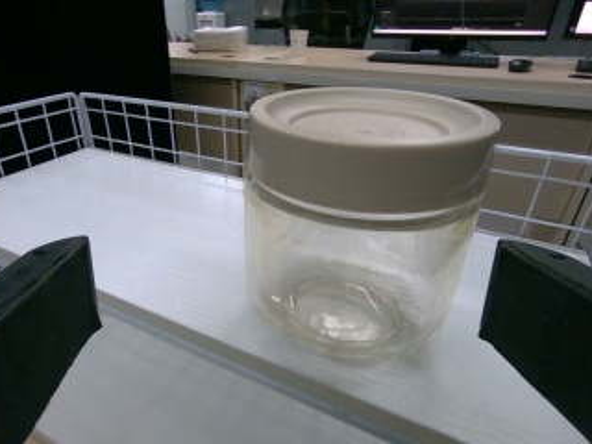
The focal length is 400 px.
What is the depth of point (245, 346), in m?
0.16
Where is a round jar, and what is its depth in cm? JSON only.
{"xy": [370, 158], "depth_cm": 10.5}
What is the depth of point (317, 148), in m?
0.11
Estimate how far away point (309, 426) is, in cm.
33.2
